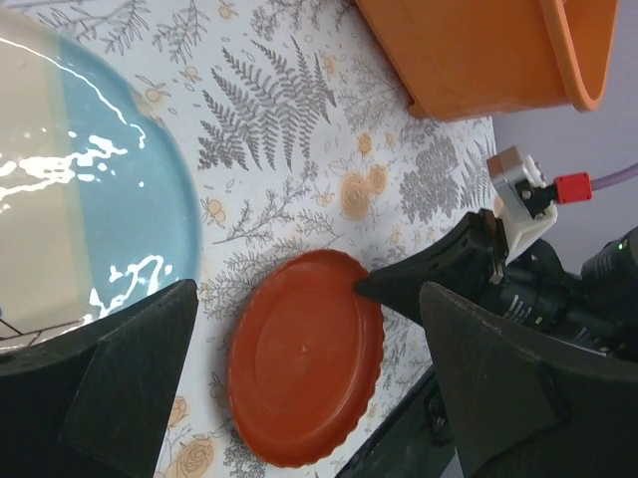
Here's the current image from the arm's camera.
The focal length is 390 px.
Q: From this vantage point, how far off is point (588, 361)? Answer in centimeters. Tell me briefly.
A: Looks like 7.3 cm.
Q: Which would the camera see as farther away: point (558, 302) or point (36, 281)? Tell me briefly.
A: Point (558, 302) is more distant.
Q: please estimate depth for point (313, 158)
Answer in centimeters. Tell me briefly.
A: Point (313, 158) sits about 33.7 cm away.
Q: In this image, is point (417, 115) over 30 cm away from the camera?
A: yep
Q: Estimate depth: point (527, 276). Answer in centimeters. Tell me briefly.
A: The depth is 29.9 cm.
Q: Tell me the distance from the viewpoint to point (227, 444). Answer in centimeters. Tell me briefly.
A: The depth is 27.8 cm.
Q: Estimate the distance that separates point (588, 361) and point (36, 281). Answer in centimeters. Tell me briefly.
A: They're about 21.4 cm apart.
Q: How far is point (227, 444) from point (527, 276)? Answer in centimeters. Tell me briefly.
A: It comes to 25.7 cm.
